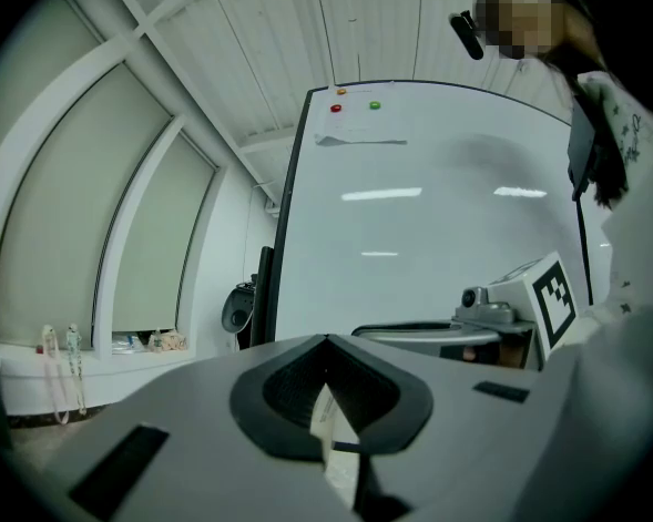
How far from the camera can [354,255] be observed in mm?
245

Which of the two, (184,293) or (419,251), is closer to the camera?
(419,251)

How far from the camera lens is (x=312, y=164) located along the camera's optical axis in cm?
30.9

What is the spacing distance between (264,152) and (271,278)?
2196 mm

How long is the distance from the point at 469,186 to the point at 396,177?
124 mm

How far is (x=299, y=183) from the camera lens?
308 mm

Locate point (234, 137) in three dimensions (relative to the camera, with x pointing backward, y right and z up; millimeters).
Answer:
(-1542, -1080, 1440)

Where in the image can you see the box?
(339,452)

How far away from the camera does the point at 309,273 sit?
26.0 centimetres

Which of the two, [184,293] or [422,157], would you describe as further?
[184,293]

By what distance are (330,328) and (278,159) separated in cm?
229.2

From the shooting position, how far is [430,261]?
210 millimetres

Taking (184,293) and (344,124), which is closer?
(344,124)

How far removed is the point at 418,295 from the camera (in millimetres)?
206

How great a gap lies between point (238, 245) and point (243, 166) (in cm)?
109.2

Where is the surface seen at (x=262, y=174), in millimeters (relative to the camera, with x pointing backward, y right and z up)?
(-2190, -941, 1264)

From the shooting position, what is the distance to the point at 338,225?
10.34 inches

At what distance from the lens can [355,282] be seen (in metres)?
0.237
